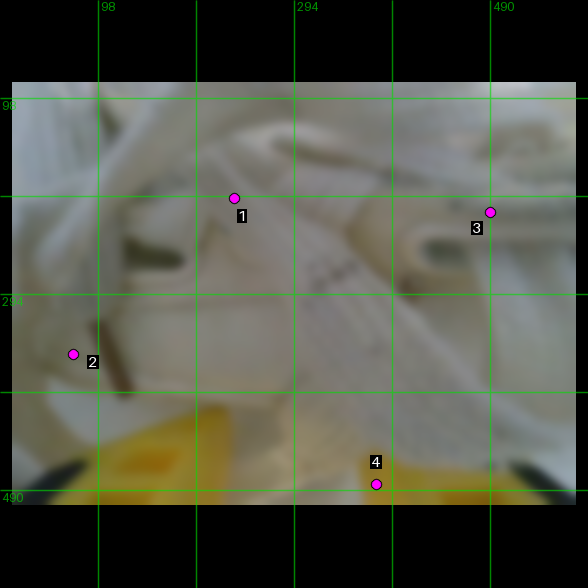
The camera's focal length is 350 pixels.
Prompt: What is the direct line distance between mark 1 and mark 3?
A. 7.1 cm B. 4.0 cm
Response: B

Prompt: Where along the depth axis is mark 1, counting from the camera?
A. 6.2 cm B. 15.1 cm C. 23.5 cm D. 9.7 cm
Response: A

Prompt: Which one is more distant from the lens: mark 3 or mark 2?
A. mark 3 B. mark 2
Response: B

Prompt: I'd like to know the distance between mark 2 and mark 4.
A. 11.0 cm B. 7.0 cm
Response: B

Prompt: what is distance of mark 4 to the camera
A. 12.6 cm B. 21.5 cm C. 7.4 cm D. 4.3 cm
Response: C

